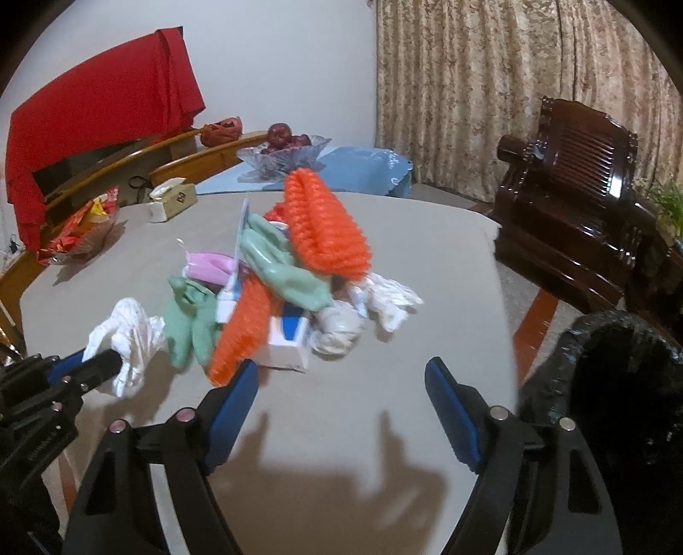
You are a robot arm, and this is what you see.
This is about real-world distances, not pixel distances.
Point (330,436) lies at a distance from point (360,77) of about 260.7 cm.
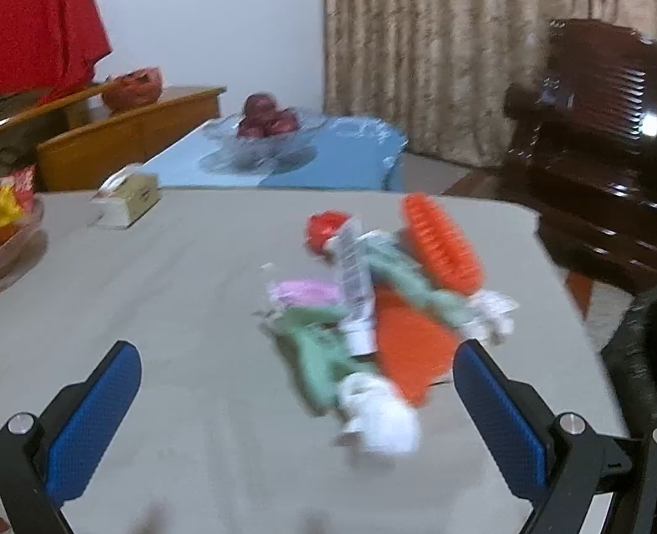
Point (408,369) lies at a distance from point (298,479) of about 12.0 cm.
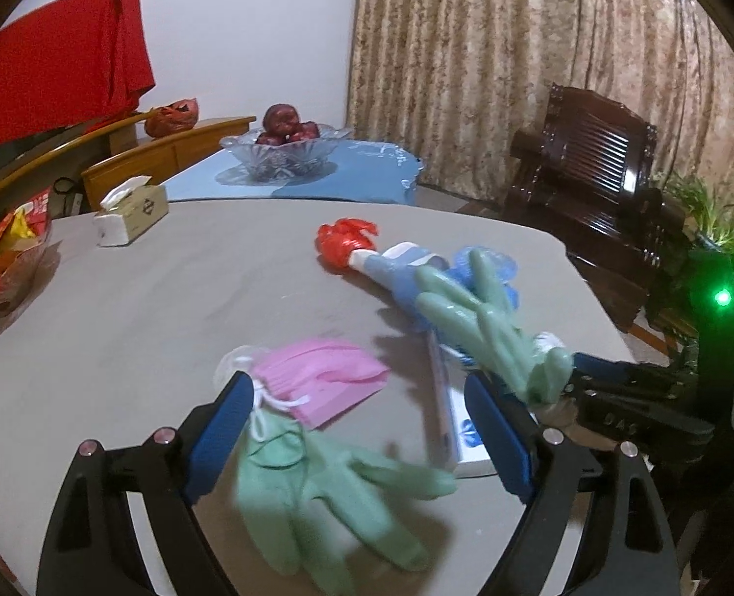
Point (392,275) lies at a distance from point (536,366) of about 13.7 cm.
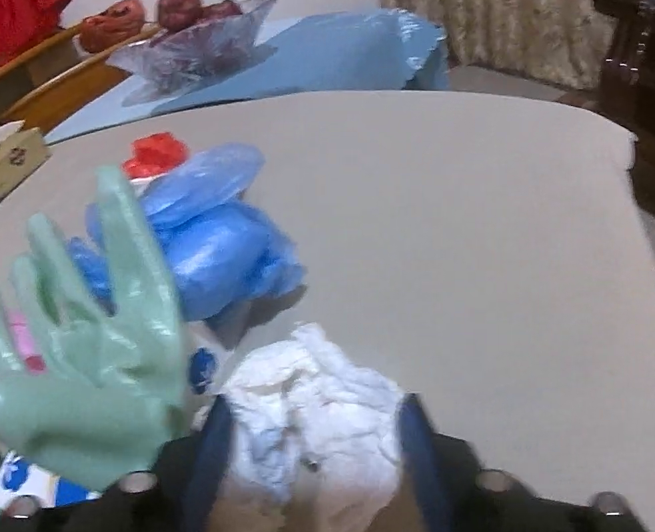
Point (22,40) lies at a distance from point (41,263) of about 121.9 cm.
